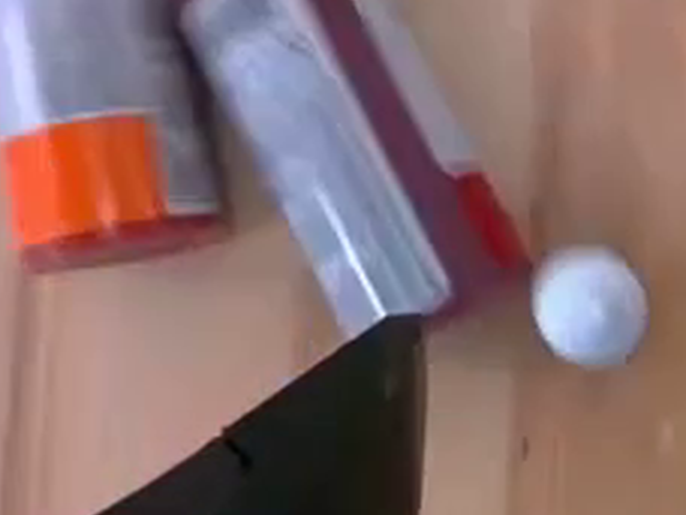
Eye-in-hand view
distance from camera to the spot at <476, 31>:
7.4 inches
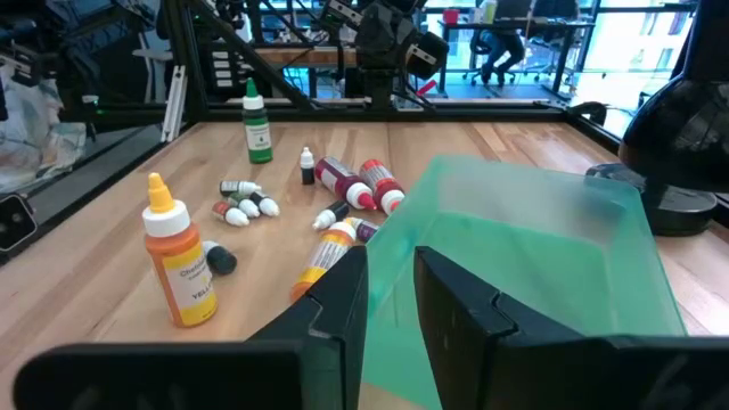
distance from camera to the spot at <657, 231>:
15.0 inches
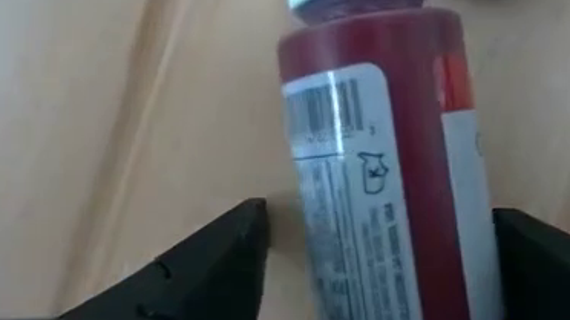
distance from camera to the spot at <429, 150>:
3.0 inches
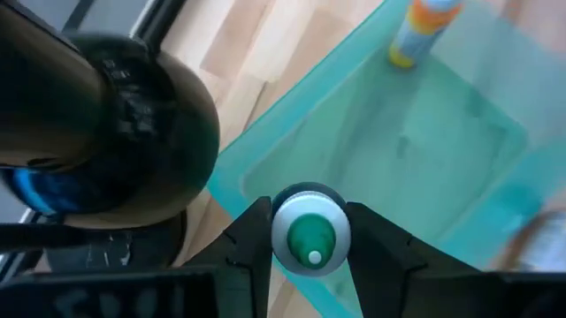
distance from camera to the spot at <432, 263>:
2.4 inches
